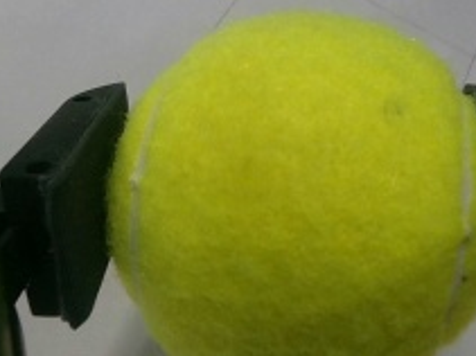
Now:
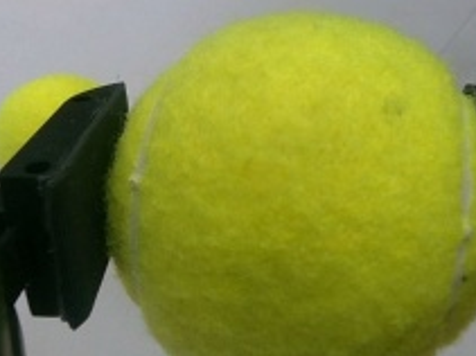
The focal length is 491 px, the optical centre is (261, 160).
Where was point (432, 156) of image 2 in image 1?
moved
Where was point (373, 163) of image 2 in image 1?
moved
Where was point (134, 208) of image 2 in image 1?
moved
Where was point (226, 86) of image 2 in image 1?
moved
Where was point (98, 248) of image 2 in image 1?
on the gripper
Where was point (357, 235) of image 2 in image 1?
moved
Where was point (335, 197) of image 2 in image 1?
moved
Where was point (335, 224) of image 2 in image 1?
moved
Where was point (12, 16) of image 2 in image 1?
out of view
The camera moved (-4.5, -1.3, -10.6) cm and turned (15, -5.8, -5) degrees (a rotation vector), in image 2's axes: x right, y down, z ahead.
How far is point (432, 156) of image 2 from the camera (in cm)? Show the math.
Same point in image 1: it moved, so can't triangulate
Estimated depth ≈ 7.6 cm
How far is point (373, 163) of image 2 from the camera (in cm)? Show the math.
Same point in image 1: it moved, so can't triangulate
Estimated depth ≈ 7.3 cm
